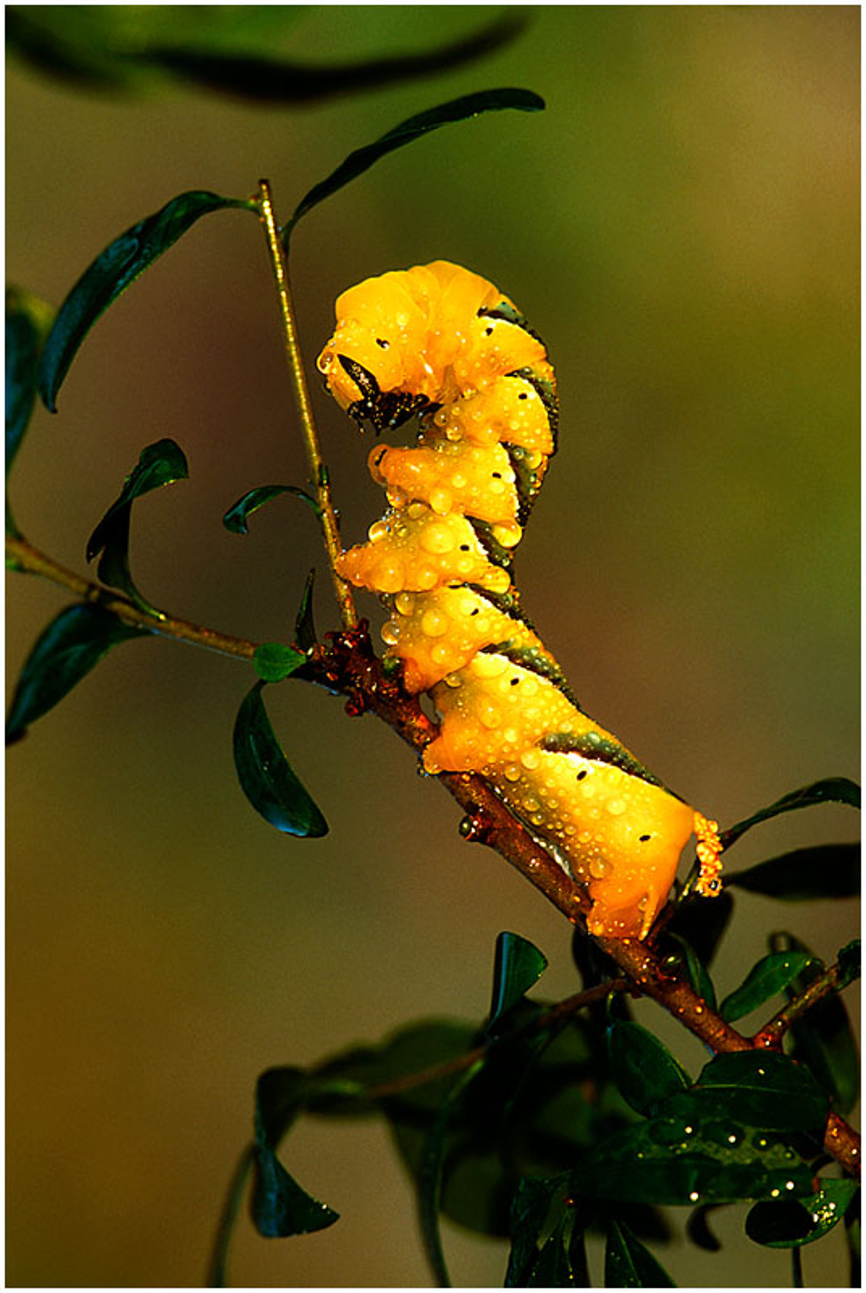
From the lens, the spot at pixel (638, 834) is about 0.192m away.
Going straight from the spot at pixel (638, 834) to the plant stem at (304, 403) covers 0.071m.
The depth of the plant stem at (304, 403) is 0.176m.
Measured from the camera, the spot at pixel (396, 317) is 0.190m away.
